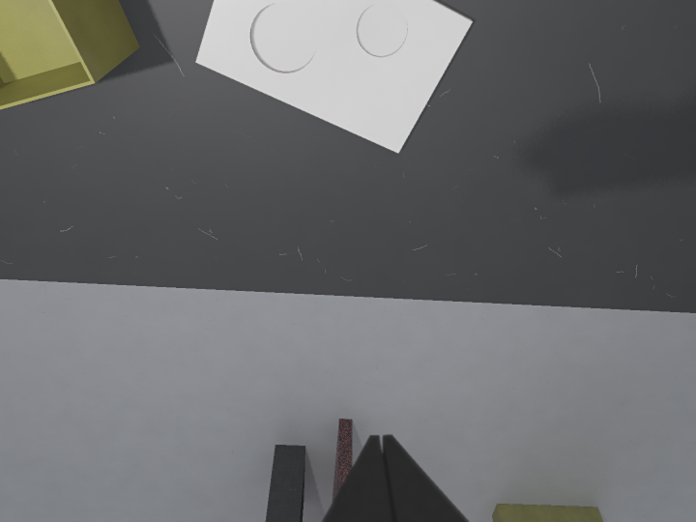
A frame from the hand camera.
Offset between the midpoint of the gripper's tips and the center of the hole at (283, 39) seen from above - 6 cm
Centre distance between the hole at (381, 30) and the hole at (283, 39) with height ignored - 6 cm
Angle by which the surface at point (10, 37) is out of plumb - 90 deg
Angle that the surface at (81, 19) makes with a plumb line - 0 deg
